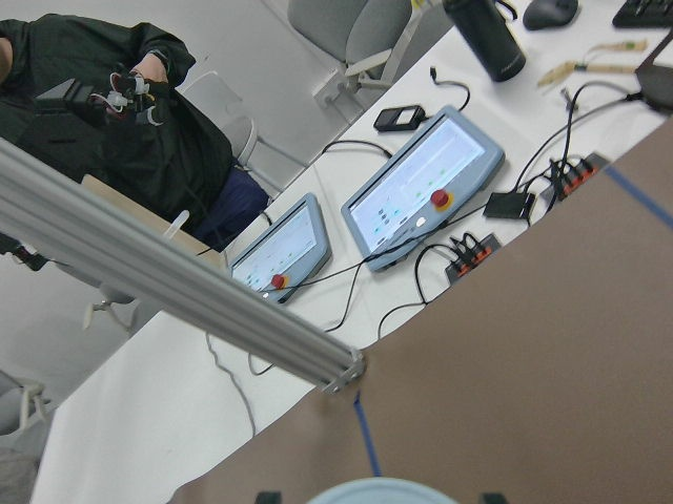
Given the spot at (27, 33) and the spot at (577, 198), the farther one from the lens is the spot at (27, 33).
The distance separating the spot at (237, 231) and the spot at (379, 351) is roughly 1.05 m.
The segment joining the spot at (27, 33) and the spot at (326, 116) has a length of 1.41 m.
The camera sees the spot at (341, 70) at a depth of 2.33 m.
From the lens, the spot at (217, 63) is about 2.19 m away.
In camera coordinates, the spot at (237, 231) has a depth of 1.60 m.
